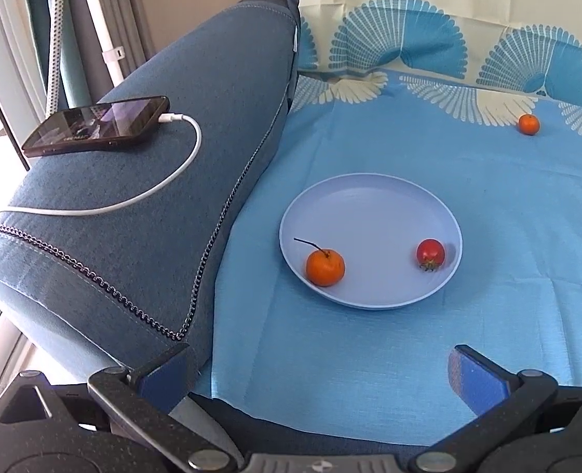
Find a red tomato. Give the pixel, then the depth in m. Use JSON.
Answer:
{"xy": [430, 252], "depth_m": 0.383}

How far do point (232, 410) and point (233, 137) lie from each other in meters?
0.305

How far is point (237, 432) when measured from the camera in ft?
0.996

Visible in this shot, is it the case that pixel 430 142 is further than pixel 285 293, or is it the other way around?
pixel 430 142

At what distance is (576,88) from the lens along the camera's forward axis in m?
0.581

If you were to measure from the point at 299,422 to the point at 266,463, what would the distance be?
0.268 meters

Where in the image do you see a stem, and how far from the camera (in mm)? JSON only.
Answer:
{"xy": [315, 245], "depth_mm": 417}

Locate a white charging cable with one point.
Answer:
(167, 180)

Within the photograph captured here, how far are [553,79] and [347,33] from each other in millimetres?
420

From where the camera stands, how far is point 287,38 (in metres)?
0.636

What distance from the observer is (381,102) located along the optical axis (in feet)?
2.081

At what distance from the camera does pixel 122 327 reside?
0.266m

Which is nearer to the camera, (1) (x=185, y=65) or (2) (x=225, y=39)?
(1) (x=185, y=65)

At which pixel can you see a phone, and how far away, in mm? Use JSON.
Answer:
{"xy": [96, 126], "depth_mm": 336}

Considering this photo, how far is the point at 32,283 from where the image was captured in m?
0.231

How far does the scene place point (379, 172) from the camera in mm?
516

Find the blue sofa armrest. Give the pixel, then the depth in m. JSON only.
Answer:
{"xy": [154, 230], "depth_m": 0.312}

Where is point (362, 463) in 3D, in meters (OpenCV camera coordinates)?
(0.012, 0.039, 0.058)

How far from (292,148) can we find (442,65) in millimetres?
354

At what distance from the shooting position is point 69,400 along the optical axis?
0.276 ft

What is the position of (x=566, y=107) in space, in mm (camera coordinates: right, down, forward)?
(517, -257, 570)

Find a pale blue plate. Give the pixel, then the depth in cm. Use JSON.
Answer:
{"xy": [366, 198], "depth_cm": 46.8}

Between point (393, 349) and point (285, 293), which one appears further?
point (285, 293)
